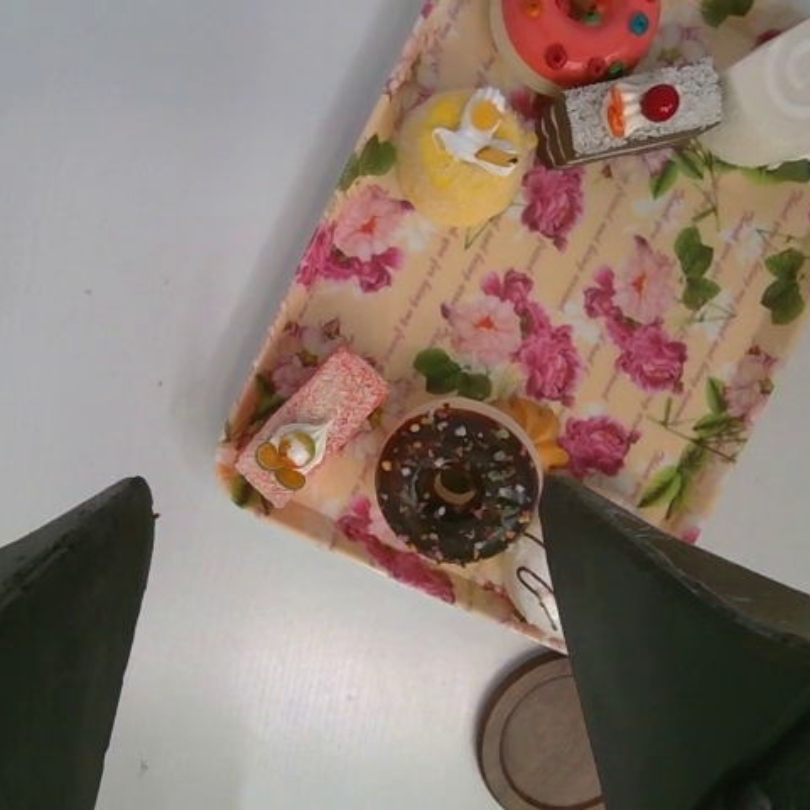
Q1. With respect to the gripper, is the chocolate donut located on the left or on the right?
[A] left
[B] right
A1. B

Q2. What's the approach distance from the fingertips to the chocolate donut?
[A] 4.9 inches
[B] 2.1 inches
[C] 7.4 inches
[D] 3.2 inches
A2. D

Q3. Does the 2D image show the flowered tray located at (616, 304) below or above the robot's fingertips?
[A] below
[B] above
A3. B

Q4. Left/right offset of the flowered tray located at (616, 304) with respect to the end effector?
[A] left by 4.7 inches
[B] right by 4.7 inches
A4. B

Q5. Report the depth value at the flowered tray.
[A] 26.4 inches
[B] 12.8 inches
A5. B

